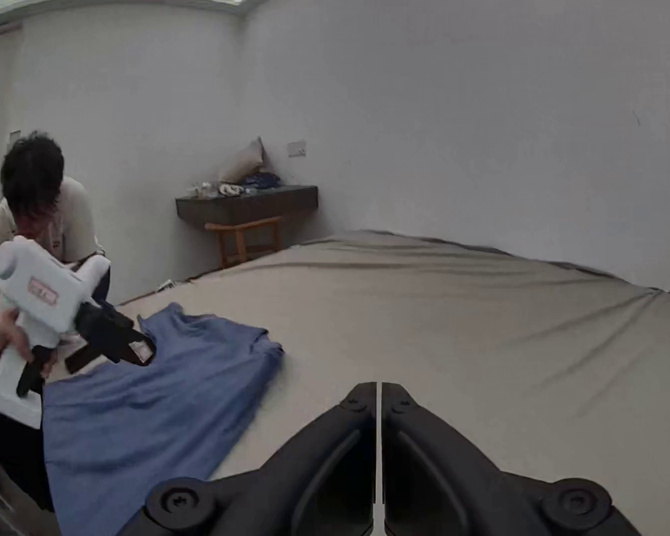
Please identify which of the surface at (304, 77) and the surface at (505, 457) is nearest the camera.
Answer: surface at (505, 457)
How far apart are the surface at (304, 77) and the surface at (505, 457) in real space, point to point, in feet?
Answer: 6.4
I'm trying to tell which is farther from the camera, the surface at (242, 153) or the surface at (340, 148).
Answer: surface at (242, 153)
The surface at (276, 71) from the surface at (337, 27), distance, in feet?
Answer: 2.0
